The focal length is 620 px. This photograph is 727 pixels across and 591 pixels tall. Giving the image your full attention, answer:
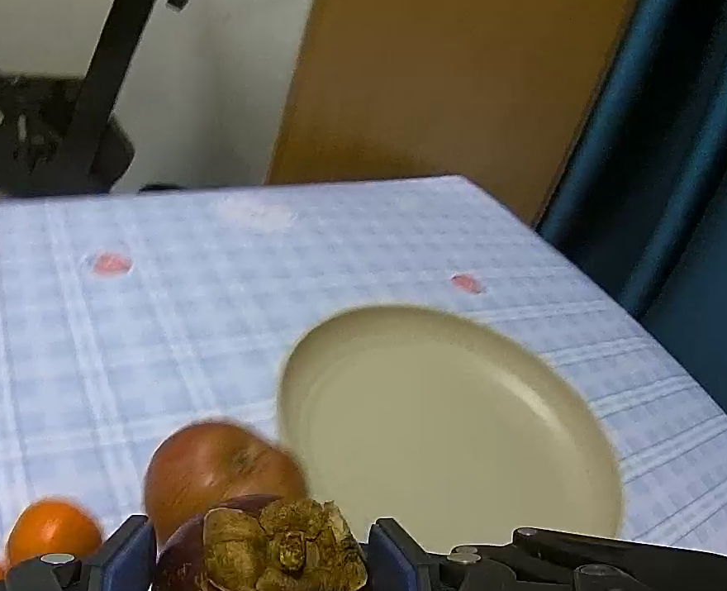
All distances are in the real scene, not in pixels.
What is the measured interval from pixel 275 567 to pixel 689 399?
461 millimetres

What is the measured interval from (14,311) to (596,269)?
2.029 ft

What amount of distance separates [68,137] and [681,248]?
907 mm

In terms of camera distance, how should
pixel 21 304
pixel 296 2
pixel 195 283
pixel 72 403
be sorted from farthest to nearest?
pixel 296 2, pixel 195 283, pixel 21 304, pixel 72 403

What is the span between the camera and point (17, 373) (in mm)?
276

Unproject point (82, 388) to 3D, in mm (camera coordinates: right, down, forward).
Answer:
(-140, 45, 284)

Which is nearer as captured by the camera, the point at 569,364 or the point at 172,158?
the point at 569,364

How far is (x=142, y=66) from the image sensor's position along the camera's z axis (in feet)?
3.715

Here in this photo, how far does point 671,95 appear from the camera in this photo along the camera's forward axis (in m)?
0.598

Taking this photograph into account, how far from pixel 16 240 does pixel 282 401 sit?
0.728 feet

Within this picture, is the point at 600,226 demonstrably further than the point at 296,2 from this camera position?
No

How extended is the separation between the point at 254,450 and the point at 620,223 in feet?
1.919

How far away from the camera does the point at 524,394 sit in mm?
361

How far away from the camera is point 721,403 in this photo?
52.5cm

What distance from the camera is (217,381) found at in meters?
0.318

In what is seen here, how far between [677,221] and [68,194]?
92.0 centimetres

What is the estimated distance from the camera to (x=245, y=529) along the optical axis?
130 mm

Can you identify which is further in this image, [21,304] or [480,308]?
[480,308]

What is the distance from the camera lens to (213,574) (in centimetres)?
12.0

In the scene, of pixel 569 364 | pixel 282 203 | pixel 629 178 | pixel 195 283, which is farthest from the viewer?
pixel 629 178

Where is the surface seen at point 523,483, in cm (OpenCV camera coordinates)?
(9.0, 9.9, 31.9)

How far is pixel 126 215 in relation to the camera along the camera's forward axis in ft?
1.390

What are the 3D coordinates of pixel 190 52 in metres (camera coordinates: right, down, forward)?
(-0.324, -0.496, 1.140)
